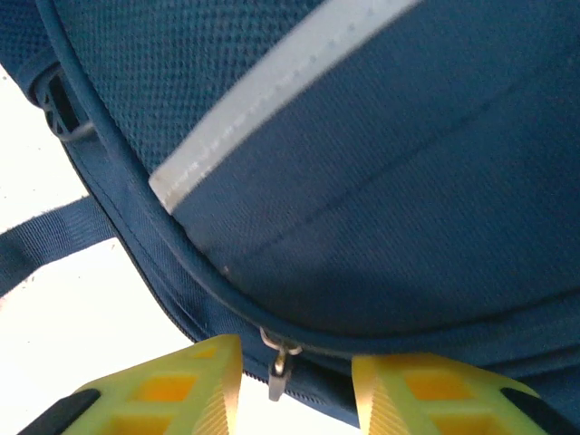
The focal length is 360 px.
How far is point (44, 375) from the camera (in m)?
0.179
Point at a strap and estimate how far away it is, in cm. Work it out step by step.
Position in the image: (69, 228)
Endpoints: (32, 218), (54, 260)
Size in the image = sqrt((54 - 32)^2 + (260 - 218)^2) = 47 px
True size: about 2.5 cm
Depth = focal length * true size / size in the image = 360 * 2.5 / 47 = 19.1 cm
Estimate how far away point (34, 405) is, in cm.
17.8
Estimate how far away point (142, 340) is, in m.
0.175
